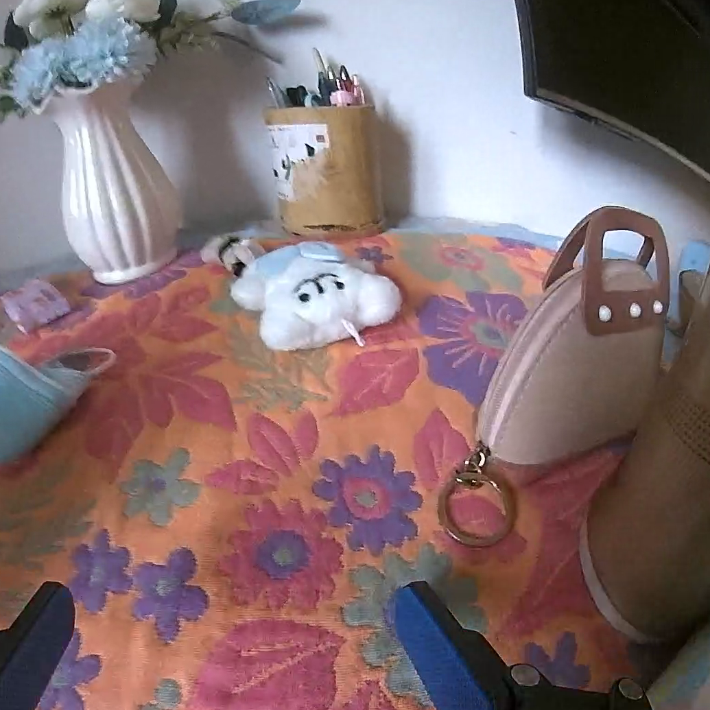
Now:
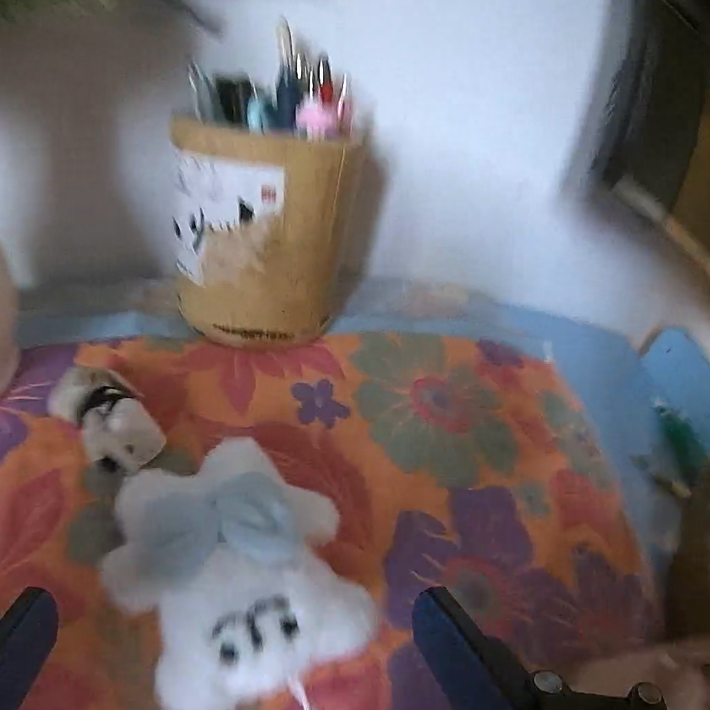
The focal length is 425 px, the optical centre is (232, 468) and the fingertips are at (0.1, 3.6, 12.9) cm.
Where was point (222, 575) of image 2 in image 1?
[300, 267]
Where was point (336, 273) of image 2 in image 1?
[379, 196]
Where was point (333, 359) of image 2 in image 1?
[383, 239]
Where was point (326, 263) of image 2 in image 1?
[366, 180]
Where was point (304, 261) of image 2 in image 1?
[351, 178]
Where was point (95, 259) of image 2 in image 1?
[225, 208]
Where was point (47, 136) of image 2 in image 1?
[188, 130]
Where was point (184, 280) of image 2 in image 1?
[283, 202]
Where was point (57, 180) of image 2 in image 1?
[197, 157]
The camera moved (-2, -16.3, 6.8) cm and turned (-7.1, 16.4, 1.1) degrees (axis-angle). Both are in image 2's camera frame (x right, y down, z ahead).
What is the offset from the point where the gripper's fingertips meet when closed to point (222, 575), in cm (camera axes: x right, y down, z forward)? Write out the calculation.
Same point in image 1: (300, 267)
Lens distortion: too large to triangulate
Depth by eye ≈ 12.3 cm
Right of the camera = (x - centre x) × depth / focal length = (222 - 232) × 12.3 / 425 = -0.3 cm
Down from the camera = (y - centre y) × depth / focal length = (575 - 468) × 12.3 / 425 = 3.1 cm
Offset = (right, down, depth) - fingertips = (-0.3, 3.1, 12.3) - (0.1, 3.6, 12.9) = (-0.4, -0.5, -0.6) cm
Between the fingers? yes
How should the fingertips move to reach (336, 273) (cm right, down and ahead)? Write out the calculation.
Same point in image 1: (379, 196)
Lens distortion: too large to triangulate
Depth by eye ≈ 20.5 cm
Right of the camera ≈ 5.6 cm
Down from the camera ≈ -10.5 cm
Offset = (right, down, depth) - fingertips = (5.6, -10.5, 20.5) - (0.1, 3.6, 12.9) = (5.5, -14.1, 7.6) cm
Between the fingers? no
